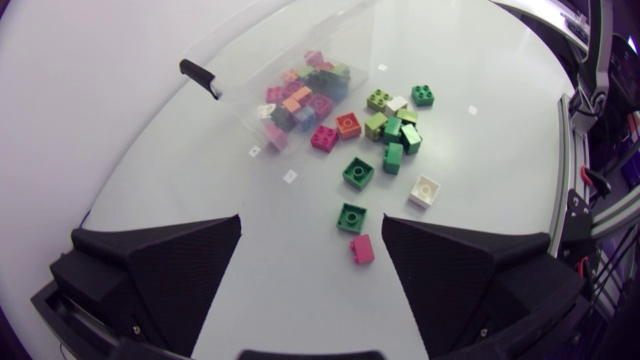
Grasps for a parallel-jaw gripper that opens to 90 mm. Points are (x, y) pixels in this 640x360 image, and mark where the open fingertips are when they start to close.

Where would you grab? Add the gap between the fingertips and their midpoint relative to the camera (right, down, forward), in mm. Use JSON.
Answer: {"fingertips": [[403, 102], [440, 96]], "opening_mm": 73, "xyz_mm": [194, -110, 348]}

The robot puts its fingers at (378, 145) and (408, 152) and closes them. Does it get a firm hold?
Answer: No

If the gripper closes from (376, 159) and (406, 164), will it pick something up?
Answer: Yes

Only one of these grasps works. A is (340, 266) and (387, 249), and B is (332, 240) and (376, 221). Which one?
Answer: A

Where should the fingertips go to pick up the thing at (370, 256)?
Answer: [[344, 256], [378, 245]]

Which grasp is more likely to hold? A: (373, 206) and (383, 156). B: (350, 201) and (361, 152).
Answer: B

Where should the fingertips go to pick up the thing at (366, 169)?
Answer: [[343, 166], [374, 187]]

